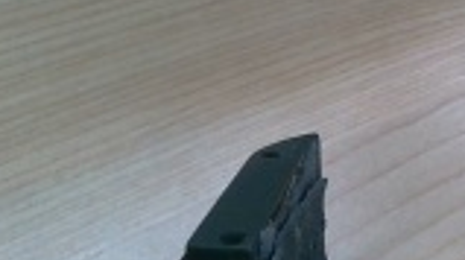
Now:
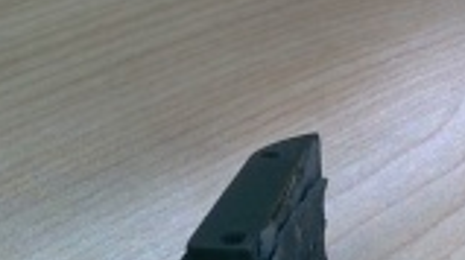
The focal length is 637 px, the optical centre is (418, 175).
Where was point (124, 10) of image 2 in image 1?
out of view
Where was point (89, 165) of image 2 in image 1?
[185, 84]
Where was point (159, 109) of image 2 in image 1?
[245, 44]
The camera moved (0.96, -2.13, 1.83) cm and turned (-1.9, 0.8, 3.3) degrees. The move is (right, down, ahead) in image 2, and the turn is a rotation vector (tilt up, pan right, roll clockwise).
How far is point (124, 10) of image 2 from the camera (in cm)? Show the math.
Match in image 1: out of view, so can't triangulate
Estimated depth ≈ 14.8 cm
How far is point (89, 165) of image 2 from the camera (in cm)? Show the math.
Match in image 1: (185, 84)
Lens distortion: small
Corrected for the turn = (185, 84) rotated by (1.9, -0.8, -3.3) degrees = (168, 76)
Parallax in y = 76 - 165 = -89 px
Pixels from centre = 76 - 175 = -99 px
Depth = (focal length * move down - pixels from centre * move ahead) / parallax = (637 * (-2.13) - (-99) * 1.83) / (-89) = (-1356.81 - (-181.17)) / (-89) = -1175.64 / (-89) = 13.2 cm
